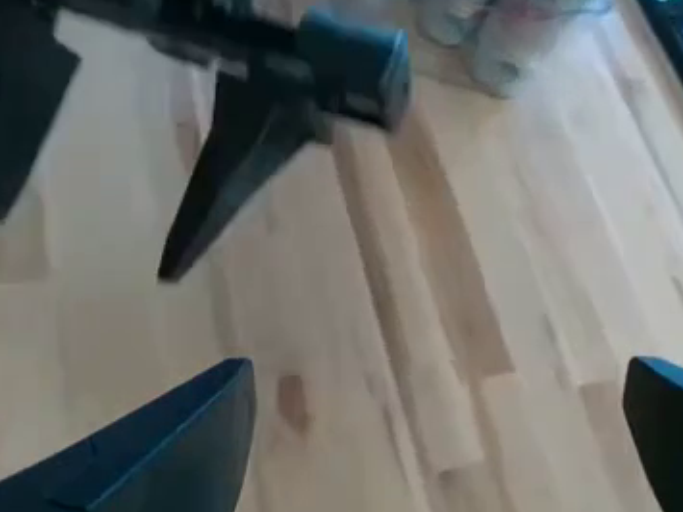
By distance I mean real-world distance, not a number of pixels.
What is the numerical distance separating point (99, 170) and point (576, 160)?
0.370 m

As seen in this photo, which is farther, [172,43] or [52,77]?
[52,77]

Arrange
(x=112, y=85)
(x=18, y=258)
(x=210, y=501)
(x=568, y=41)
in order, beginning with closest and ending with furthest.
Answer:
(x=210, y=501) < (x=18, y=258) < (x=112, y=85) < (x=568, y=41)

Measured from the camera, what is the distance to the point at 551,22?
45.4 centimetres

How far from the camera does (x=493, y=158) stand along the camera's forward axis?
0.490 m

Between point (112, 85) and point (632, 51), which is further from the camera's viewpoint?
point (632, 51)

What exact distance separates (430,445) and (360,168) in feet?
0.642

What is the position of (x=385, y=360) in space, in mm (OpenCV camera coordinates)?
(28, 64, 382)

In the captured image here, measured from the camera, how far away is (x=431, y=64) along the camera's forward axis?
0.515 metres

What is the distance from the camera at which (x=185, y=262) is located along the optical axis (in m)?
0.219

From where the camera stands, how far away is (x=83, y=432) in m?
0.316

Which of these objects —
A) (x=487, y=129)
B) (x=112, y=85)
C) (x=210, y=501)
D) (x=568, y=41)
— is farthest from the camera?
(x=568, y=41)

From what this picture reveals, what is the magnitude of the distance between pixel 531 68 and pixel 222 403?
0.478m

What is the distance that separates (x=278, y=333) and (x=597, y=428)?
0.732ft

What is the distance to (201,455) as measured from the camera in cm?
8.4

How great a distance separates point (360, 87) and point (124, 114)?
268 mm

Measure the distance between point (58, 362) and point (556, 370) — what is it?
0.306 metres

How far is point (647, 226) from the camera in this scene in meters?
0.510

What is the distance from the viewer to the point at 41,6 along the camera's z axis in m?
0.226

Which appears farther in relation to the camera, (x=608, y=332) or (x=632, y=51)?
(x=632, y=51)

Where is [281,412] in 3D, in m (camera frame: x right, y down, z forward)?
(-0.032, 0.087, 0.349)

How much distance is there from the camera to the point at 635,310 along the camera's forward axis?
1.518 feet

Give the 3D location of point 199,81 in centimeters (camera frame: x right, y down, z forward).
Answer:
(-9.6, -11.9, 43.8)
